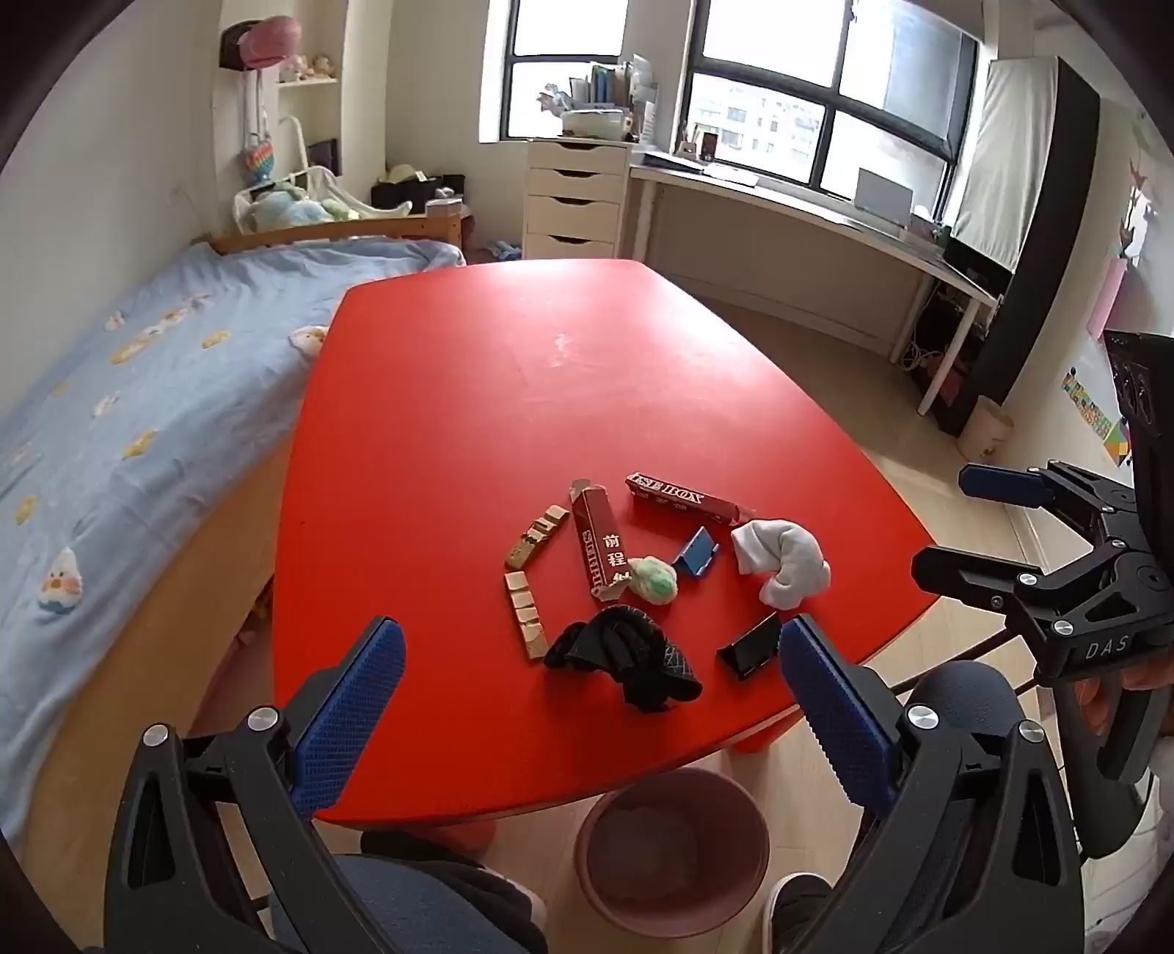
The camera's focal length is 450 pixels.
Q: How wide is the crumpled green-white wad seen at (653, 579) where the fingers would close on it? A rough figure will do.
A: 3 cm
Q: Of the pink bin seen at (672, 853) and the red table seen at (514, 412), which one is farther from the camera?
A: the pink bin
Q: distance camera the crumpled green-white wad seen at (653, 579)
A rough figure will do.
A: 26 cm
